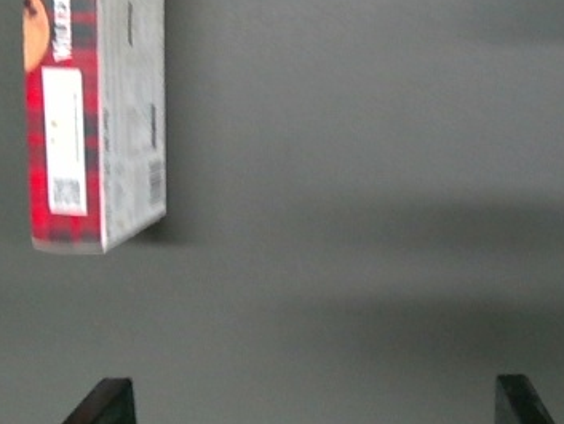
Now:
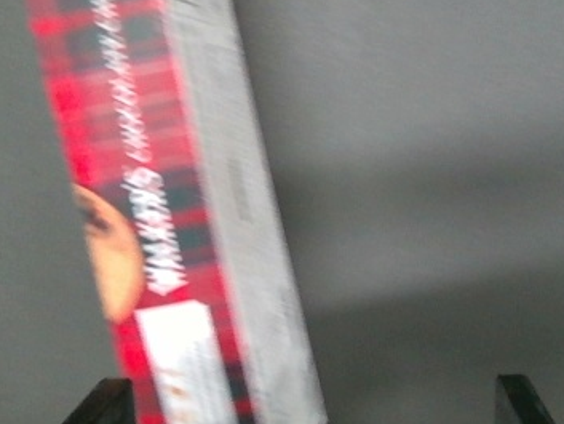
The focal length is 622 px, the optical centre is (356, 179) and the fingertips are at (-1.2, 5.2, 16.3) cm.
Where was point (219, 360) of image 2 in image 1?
[85, 111]
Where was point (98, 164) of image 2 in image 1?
out of view
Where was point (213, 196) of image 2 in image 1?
[100, 10]
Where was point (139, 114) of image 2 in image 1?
out of view
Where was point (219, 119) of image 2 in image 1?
out of view
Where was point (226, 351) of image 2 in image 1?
[90, 107]
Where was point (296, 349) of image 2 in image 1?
[156, 151]
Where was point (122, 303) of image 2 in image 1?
[34, 60]
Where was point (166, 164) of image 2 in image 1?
out of view
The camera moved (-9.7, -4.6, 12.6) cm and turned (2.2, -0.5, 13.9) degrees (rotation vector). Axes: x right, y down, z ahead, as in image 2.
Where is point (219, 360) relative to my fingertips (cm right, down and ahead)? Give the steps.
Same point in image 1: (85, 111)
Lens distortion: small
Without the rotation = (85, 111) rotated by (-2.2, 0.5, -13.9) degrees = (86, 201)
Disparity in y = 201 − 360 = -159 px
Pixels from centre = 201 − 179 = 22 px
Depth = (focal length × move down − pixels from centre × move ahead) / disparity = (622 × (-4.6) − 22 × 12.6) / (-159) = (-2861.2 − 277.2) / (-159) = -3138.4 / (-159) = 19.7 cm
Right of the camera = (x − centre x) × depth / focal length = (219 − 356) × 19.7 / 622 = -4.3 cm
Down from the camera = (y − centre y) × depth / focal length = (360 − 179) × 19.7 / 622 = 5.7 cm
From the fingertips = (right, down, depth) − fingertips = (-4.3, 5.7, 19.7) − (-1.2, 5.2, 16.3) = (-3.1, 0.5, 3.4) cm
Would the fingertips close on that exact spot? no
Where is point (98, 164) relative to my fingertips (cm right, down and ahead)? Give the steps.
Same point in image 1: out of view, so can't triangulate
Depth by eye ≈ 18.5 cm
Right of the camera = (x − centre x) × depth / focal length = (98 − 356) × 18.5 / 622 = -7.7 cm
Down from the camera = (y − centre y) × depth / focal length = (164 − 179) × 18.5 / 622 = -0.4 cm
From the fingertips = (right, down, depth) − fingertips = (-7.7, -0.4, 18.5) − (-1.2, 5.2, 16.3) = (-6.5, -5.6, 2.2) cm
Would the fingertips close on that exact spot? no
